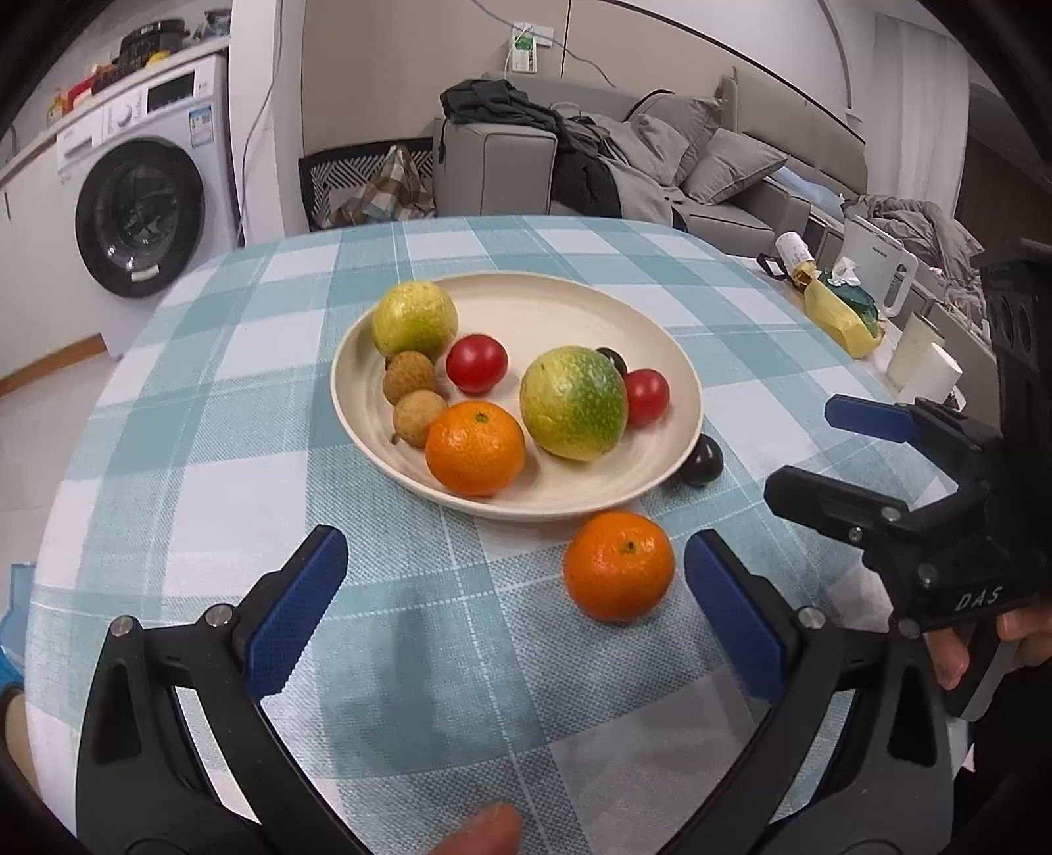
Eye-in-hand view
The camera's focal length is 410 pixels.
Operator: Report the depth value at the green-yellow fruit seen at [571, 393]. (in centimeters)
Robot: 16.1 centimeters
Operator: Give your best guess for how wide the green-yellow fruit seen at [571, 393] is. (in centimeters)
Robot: 4.6 centimeters
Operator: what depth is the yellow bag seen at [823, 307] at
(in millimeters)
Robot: 513 millimeters
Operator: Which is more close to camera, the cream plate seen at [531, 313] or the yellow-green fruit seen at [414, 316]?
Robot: The yellow-green fruit
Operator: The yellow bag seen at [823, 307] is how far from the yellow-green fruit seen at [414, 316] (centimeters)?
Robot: 66.0 centimeters
